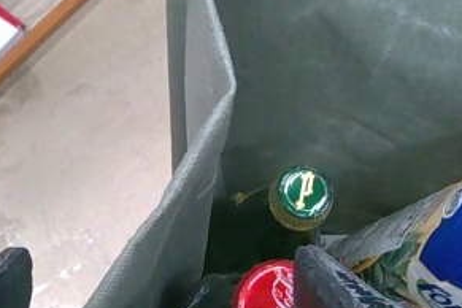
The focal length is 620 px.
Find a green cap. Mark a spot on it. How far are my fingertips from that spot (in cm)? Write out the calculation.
Where the fingertips would meet: pixel (161, 262), depth ≈ 14.8 cm
Green cap: pixel (302, 196), depth ≈ 27.2 cm
Ahead = object depth − fingertip depth = 27.2 − 14.8 = 12.4 cm
Right of the fingertips ≈ 5.5 cm
Down from the fingertips ≈ -0.8 cm
Straight-line distance = √(ahead² + right² + down²) = √(12.4² + 5.5² + (-0.8)²) = 13.6 cm
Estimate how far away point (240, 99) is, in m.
0.34
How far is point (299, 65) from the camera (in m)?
0.31
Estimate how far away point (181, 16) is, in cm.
23.7
